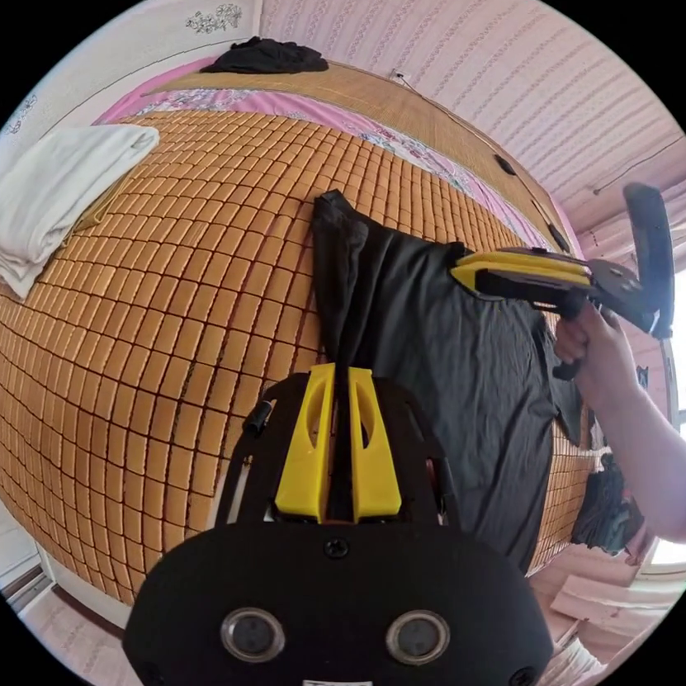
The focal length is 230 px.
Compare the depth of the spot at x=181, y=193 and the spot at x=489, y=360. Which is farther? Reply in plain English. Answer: Of the spot at x=181, y=193 and the spot at x=489, y=360, the more remote from the camera is the spot at x=489, y=360.
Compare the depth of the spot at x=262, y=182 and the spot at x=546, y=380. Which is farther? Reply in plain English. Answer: Of the spot at x=262, y=182 and the spot at x=546, y=380, the more remote from the camera is the spot at x=546, y=380.
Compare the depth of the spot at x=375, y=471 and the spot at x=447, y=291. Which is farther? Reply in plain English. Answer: Of the spot at x=375, y=471 and the spot at x=447, y=291, the more remote from the camera is the spot at x=447, y=291.
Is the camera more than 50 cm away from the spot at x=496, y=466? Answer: Nope.
